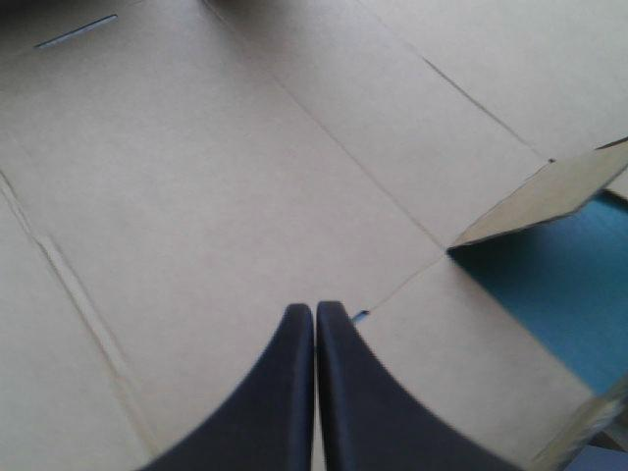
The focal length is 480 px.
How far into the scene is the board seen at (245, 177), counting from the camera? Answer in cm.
29
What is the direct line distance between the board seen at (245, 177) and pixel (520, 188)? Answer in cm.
17
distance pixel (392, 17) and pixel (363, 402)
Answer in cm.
37
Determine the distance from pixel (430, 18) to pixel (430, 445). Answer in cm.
39
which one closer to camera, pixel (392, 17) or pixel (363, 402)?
pixel (363, 402)
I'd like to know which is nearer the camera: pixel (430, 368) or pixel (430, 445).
pixel (430, 445)
